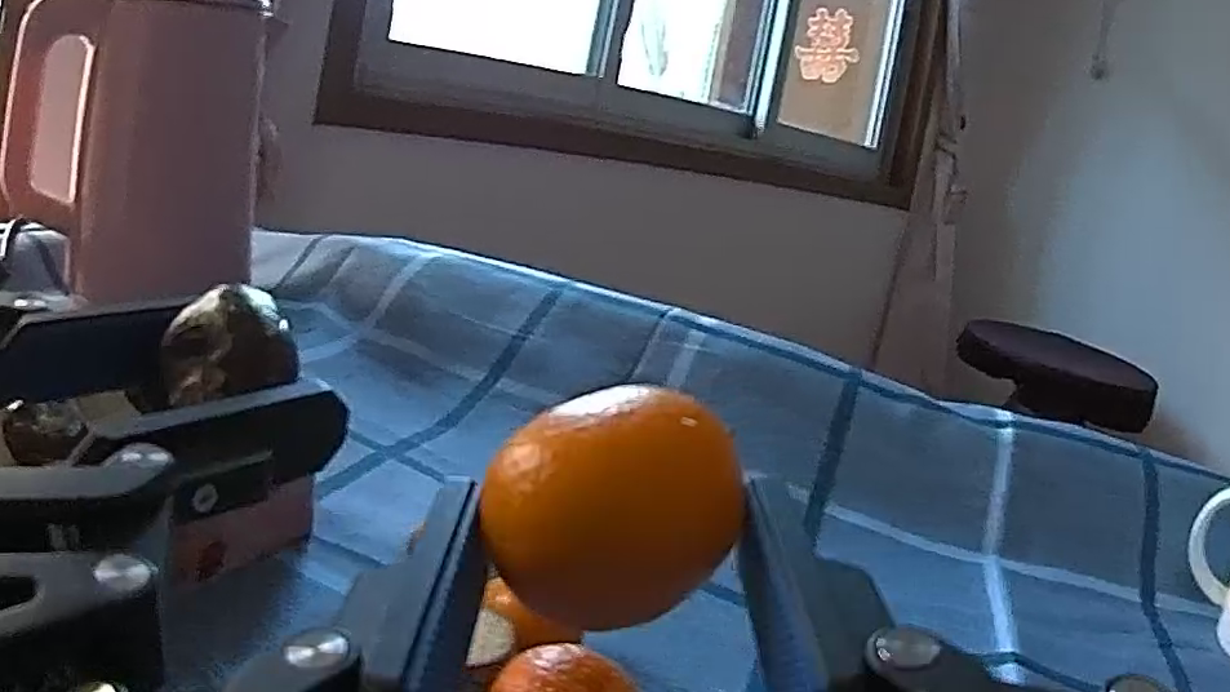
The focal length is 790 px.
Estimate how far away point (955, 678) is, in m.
0.07
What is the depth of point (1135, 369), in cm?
185.8
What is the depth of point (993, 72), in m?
2.43
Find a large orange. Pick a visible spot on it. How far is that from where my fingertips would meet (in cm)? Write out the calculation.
Where the fingertips would meet: at (613, 515), depth: about 12.9 cm
Large orange: at (612, 500), depth: about 10.0 cm
Forward = object depth - fingertip depth = 10.0 - 12.9 = -2.9 cm
Right of the fingertips: about 0.0 cm
Down from the fingertips: about -1.0 cm
Distance = sqrt(forward^2 + right^2 + down^2) = sqrt((-2.9)^2 + 0.0^2 + (-1.0)^2) = 3.1 cm
